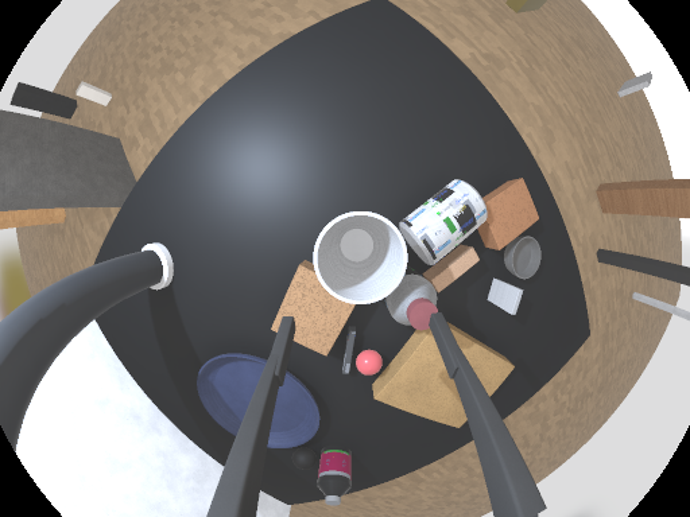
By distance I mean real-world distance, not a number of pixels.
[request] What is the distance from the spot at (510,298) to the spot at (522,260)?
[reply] 9.8 cm
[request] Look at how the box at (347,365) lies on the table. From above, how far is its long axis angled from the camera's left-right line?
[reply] 83°
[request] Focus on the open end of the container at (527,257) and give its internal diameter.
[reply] 6.9 cm
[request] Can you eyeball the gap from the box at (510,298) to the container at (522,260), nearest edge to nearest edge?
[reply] 2.3 cm
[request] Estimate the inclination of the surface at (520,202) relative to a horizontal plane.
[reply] 0°
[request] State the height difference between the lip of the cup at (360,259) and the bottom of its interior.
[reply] 13.4 cm
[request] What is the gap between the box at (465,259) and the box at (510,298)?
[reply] 7.0 cm
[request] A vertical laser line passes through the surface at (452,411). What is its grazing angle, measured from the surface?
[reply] 90°
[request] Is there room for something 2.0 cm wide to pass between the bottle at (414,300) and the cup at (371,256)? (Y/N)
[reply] N
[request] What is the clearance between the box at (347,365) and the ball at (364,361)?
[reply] 0.8 cm
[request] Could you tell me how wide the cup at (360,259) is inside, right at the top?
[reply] 8.0 cm
